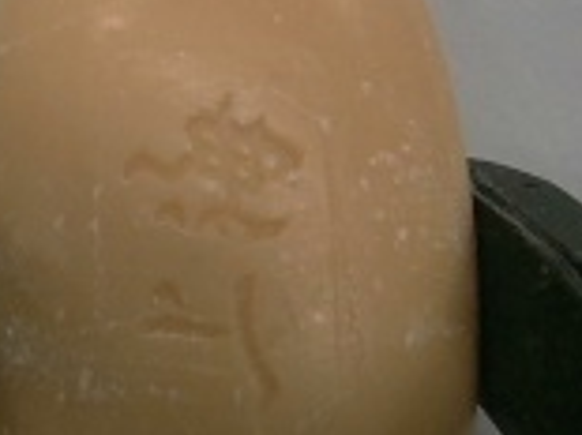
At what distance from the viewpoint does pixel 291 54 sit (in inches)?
2.94

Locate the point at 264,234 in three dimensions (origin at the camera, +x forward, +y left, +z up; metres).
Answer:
(0.072, 0.003, -0.001)

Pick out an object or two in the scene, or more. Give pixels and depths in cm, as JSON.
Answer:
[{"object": "soap", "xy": [212, 275], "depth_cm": 7.1}]

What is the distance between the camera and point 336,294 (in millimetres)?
73

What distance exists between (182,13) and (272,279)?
2.5 cm

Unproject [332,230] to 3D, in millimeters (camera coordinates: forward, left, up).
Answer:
(74, -3, -1)

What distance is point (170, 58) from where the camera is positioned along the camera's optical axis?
0.236 ft

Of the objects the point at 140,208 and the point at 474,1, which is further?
the point at 474,1

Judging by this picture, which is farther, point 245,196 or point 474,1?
point 474,1

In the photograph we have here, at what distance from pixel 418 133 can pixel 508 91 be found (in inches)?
1.44

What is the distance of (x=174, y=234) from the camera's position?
71 millimetres

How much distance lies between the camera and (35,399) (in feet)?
0.238

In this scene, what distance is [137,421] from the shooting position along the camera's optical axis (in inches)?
2.81

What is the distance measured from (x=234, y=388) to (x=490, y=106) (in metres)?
0.057

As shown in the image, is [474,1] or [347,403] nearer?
[347,403]

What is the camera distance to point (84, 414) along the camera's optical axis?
7.2 centimetres

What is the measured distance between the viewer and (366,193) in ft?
0.247
